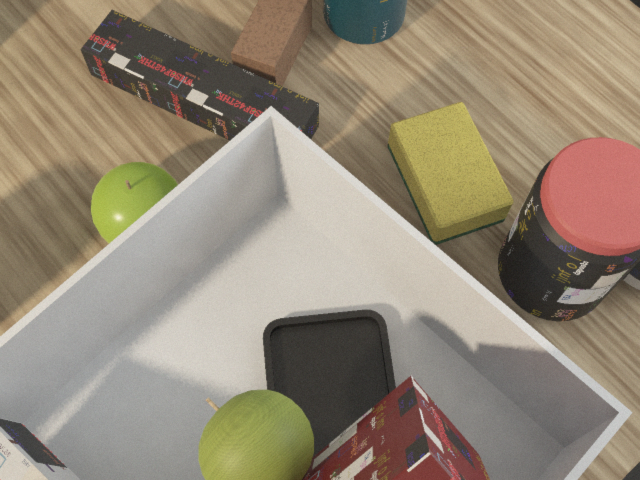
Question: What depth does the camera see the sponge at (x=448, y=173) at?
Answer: ~64.4 cm

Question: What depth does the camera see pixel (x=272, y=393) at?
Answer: ~49.2 cm

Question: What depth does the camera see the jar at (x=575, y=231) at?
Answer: ~51.1 cm

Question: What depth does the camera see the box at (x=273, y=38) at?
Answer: ~68.2 cm

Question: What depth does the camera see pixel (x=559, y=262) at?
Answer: ~54.2 cm

